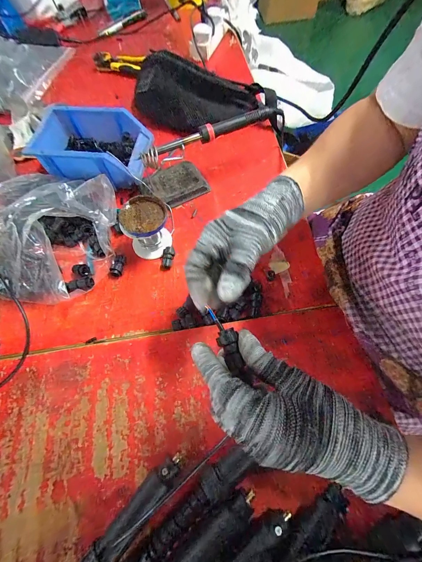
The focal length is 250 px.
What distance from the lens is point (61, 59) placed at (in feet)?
2.11

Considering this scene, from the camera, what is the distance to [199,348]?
19.8 cm

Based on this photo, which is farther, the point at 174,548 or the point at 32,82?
the point at 32,82

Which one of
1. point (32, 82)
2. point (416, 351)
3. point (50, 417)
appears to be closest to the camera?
point (416, 351)

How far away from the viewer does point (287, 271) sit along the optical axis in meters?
0.39

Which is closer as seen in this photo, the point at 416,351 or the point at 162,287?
the point at 416,351

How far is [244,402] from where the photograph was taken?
0.16 meters

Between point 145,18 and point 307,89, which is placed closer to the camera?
point 145,18

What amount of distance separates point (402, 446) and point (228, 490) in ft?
0.58

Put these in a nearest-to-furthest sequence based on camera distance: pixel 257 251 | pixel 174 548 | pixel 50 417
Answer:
pixel 257 251
pixel 174 548
pixel 50 417

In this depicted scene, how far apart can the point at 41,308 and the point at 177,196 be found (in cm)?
28.3

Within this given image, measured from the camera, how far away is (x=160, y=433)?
0.30 m

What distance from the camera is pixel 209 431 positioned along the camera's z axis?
0.30m

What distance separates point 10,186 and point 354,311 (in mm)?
534

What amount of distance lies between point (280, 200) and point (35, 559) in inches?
17.27

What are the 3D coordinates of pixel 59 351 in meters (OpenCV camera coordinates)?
(-0.207, 0.097, 0.339)

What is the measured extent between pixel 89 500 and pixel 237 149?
0.58m

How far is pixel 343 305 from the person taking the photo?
1.068ft

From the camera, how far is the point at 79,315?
37.2 centimetres

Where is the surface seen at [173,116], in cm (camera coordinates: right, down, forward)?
(-7.9, -35.0, 52.7)

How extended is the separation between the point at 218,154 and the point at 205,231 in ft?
1.06

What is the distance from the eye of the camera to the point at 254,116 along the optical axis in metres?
0.41

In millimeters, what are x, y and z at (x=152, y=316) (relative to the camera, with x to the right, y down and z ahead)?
(-86, 52, 368)
